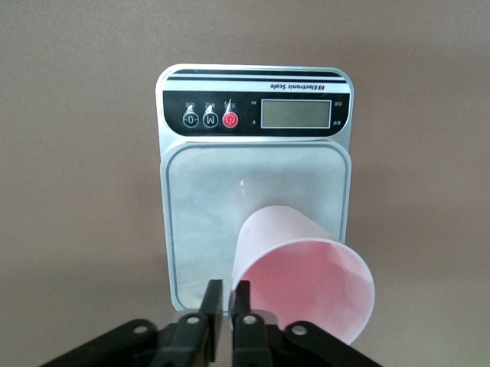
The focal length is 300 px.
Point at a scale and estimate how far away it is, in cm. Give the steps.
Pixel: (254, 137)
Endpoints: (161, 187), (349, 187)
Size in the image = 349 - 161 = 188 px
Actual size ≈ 14.5 cm
Depth = focal length · actual size / size in the image = 300 · 14.5 / 188 = 23.1 cm
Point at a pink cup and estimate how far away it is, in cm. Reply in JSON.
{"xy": [305, 275], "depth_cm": 22.2}
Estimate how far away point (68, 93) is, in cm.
22.4
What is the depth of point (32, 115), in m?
0.225
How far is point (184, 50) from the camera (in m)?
0.224
